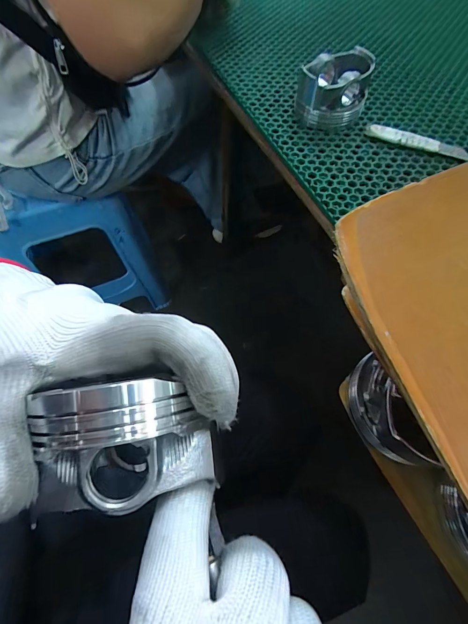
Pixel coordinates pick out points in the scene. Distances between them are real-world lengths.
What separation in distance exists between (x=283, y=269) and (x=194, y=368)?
952 millimetres

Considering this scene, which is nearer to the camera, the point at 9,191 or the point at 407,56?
the point at 407,56

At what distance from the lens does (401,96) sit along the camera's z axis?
0.384 metres

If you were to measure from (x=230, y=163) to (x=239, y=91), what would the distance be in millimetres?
375

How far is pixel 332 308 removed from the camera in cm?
89.6

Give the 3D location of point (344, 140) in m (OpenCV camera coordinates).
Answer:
(0.128, -0.198, 0.353)

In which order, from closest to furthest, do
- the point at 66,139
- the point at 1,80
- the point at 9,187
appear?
the point at 1,80 < the point at 66,139 < the point at 9,187

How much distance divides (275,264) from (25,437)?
99.4 centimetres

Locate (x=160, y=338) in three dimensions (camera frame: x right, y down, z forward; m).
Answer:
(-0.030, 0.011, 0.127)

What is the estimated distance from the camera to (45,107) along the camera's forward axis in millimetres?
435

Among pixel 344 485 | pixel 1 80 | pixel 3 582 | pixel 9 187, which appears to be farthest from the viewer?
pixel 344 485

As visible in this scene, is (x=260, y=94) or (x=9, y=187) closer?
(x=260, y=94)

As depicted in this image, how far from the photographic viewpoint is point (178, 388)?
0.400ft

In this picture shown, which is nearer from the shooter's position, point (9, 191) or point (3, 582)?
point (3, 582)

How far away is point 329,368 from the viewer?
849 millimetres

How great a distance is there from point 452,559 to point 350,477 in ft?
2.086

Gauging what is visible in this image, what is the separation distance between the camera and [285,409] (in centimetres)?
87.1

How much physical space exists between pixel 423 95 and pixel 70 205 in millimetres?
617

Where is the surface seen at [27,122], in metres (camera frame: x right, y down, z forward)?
(-0.298, -0.273, 0.440)

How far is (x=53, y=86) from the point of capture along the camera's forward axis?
0.422 meters

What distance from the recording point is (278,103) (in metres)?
0.387

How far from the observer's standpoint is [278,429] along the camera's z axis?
85.9cm

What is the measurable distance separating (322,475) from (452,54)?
855 mm
